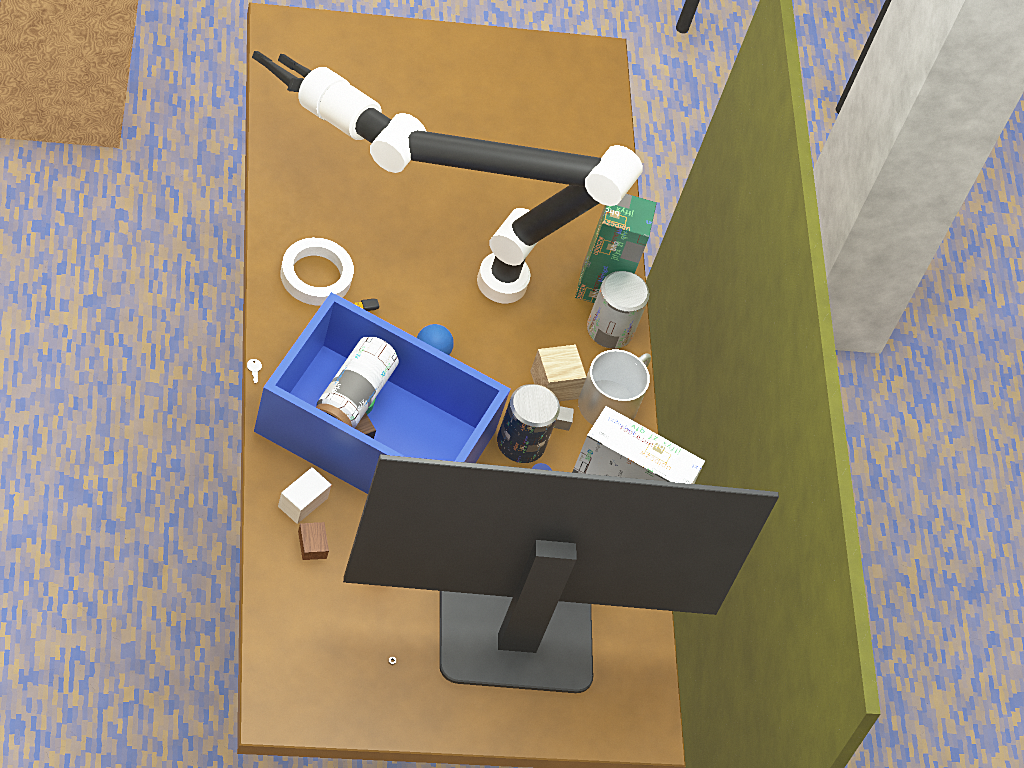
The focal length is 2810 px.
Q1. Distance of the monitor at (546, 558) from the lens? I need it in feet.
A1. ~12.3 feet

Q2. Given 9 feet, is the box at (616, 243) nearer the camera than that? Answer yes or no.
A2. no

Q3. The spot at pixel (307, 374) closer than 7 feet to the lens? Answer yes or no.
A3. no

